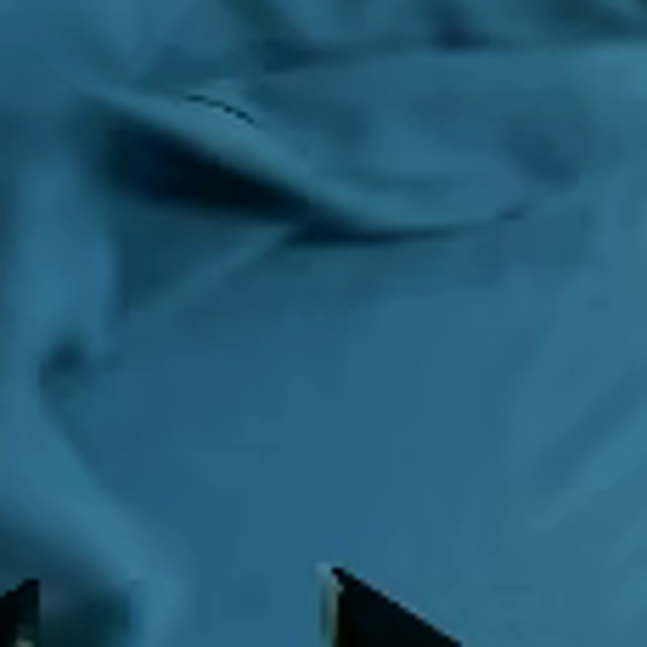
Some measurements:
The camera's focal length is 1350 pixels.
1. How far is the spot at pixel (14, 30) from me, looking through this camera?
259 mm
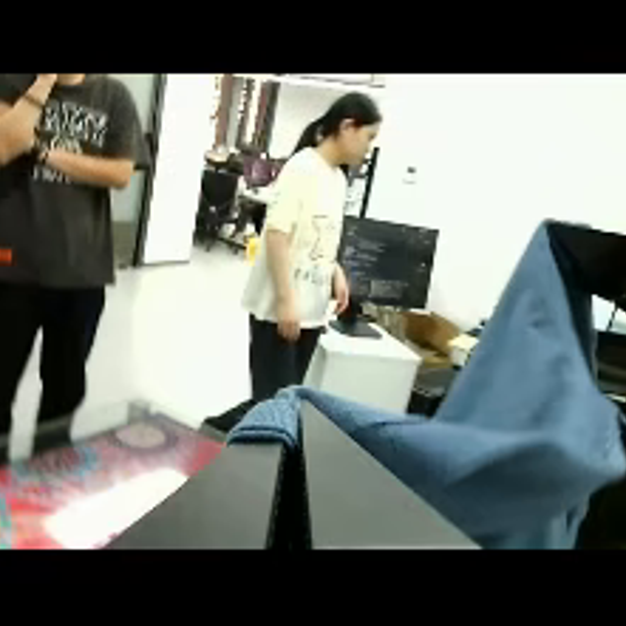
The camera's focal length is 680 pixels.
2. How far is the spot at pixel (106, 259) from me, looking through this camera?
1723 mm
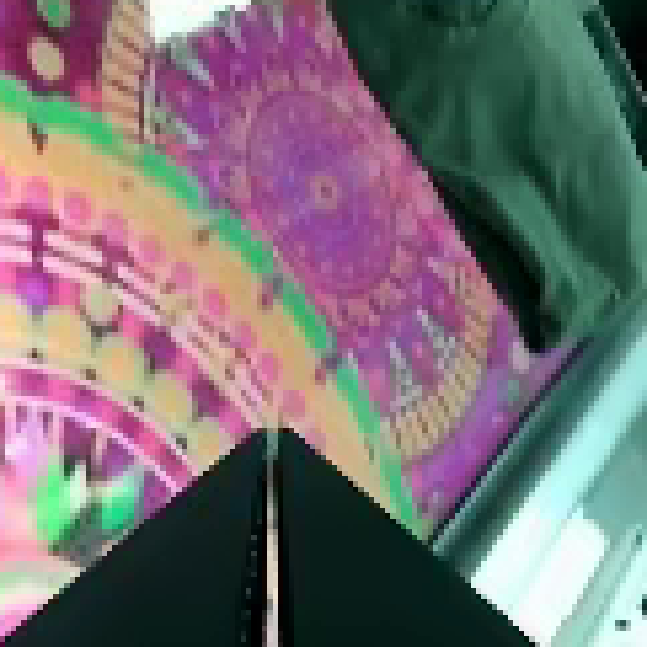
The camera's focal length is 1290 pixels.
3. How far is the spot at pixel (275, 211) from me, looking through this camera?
794 mm
